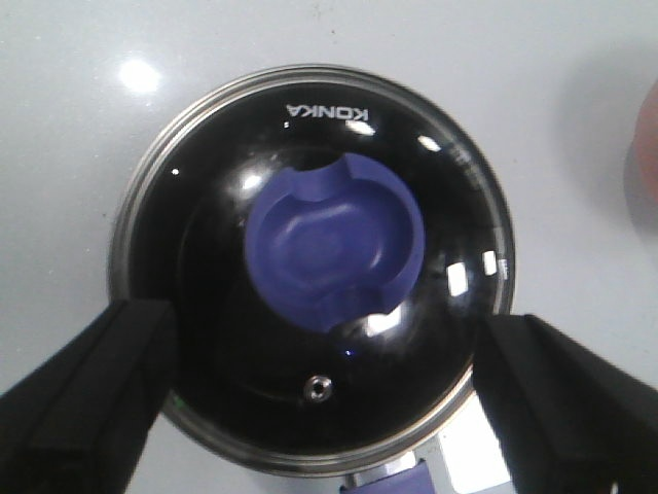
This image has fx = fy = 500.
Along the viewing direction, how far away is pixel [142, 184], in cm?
Roughly 21.5 cm.
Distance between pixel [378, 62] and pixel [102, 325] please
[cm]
Just about 27.5 cm.
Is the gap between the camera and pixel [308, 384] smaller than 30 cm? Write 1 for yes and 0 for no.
1
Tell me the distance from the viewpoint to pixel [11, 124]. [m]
Maybe 0.301 m.
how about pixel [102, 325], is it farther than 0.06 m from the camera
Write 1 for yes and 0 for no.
1
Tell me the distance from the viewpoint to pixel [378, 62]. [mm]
I'd say 331 mm.
